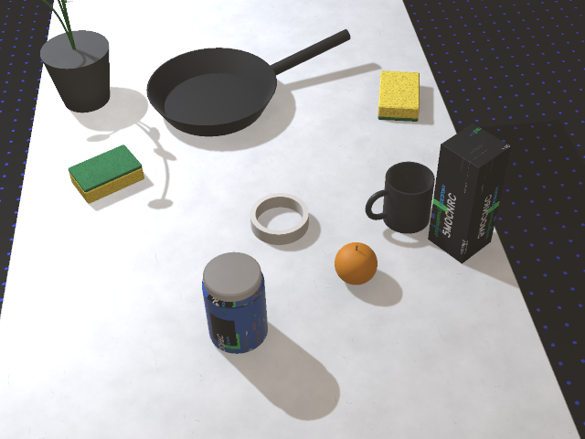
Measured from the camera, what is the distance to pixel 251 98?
5.070ft

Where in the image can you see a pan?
[222,87]

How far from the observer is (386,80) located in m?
1.531

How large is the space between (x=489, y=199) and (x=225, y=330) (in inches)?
16.67

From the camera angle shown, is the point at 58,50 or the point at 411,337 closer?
the point at 411,337

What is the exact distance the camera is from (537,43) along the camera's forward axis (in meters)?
2.772

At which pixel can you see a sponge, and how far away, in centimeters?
(106,174), 136.1 centimeters

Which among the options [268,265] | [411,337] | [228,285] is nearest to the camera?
[228,285]

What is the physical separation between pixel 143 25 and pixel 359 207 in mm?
705

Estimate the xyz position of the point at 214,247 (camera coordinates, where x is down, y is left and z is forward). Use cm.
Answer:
(4.4, 12.2, 128.3)

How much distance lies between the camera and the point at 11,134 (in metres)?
2.494

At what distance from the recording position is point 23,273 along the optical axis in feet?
4.118

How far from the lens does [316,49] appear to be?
155.9 centimetres

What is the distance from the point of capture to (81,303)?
1.211 m

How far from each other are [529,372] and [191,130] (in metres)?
0.711

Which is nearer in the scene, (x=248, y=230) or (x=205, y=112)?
(x=248, y=230)

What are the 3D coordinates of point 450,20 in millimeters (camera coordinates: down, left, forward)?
(-699, -554, 2885)

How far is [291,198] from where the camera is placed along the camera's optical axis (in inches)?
52.07

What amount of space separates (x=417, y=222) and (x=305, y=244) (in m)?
0.177
